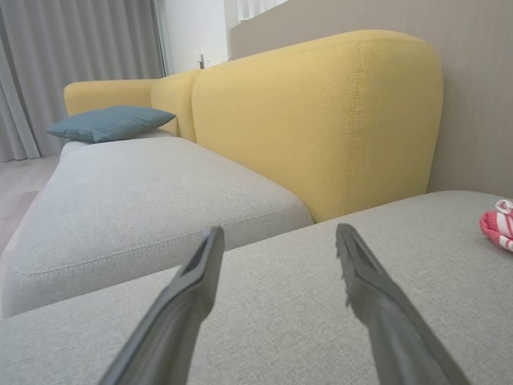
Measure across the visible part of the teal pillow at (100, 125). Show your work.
True size ~ 65.2 cm
Edges: (47, 133), (173, 115)
Size in the image = sqrt((173 - 47)**2 + (133 - 115)**2) = 127 px
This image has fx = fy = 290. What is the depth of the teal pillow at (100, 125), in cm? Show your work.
Depth = focal length * true size / size in the image = 290 * 65.2 / 127 = 148.9 cm
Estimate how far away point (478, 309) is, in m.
0.24
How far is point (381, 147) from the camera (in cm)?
58.4
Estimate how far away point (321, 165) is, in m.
0.63
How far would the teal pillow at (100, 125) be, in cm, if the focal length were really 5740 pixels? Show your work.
Depth = focal length * true size / size in the image = 5740 * 65.2 / 127 = 2946.8 cm
